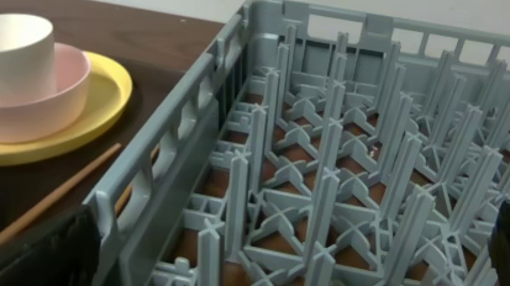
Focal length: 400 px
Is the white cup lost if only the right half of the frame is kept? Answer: yes
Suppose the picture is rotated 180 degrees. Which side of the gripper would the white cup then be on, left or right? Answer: right
